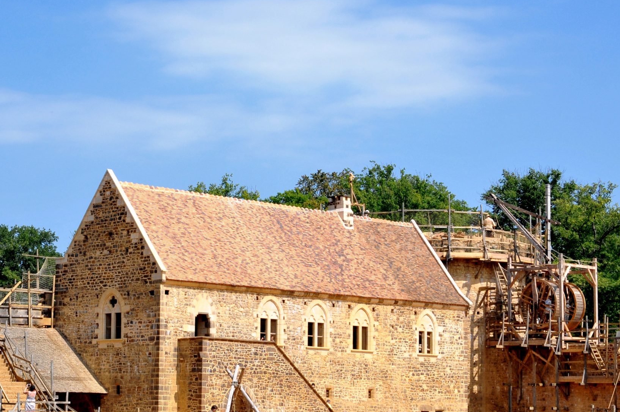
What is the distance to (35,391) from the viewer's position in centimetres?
4038

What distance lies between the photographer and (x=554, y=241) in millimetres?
72348

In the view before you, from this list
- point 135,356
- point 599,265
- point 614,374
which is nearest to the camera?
point 135,356

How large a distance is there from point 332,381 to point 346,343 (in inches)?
63.3

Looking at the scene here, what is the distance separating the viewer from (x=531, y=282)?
53845mm

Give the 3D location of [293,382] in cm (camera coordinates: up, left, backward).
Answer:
(-607, 58, -4295)

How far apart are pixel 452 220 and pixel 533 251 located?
14.4 feet

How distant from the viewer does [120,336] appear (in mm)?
43714

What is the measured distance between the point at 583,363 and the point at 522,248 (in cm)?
694

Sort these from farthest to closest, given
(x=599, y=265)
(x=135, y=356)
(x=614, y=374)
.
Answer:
1. (x=599, y=265)
2. (x=614, y=374)
3. (x=135, y=356)

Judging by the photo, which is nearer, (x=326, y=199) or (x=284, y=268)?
(x=284, y=268)

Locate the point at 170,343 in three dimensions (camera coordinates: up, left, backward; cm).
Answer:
(-467, 476, -4236)

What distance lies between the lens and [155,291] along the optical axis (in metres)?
42.4

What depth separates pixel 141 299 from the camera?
42970 millimetres

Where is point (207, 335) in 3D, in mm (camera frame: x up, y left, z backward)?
(-4564, 3613, -43725)

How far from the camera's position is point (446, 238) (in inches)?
2186

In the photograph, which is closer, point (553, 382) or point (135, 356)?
point (135, 356)

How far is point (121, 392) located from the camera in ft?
142

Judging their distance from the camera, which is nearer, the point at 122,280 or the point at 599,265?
the point at 122,280

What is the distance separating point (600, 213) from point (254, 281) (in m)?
33.6

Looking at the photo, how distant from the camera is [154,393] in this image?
4189cm

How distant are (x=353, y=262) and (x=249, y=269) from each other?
21.5 feet

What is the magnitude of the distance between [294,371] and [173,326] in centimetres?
450
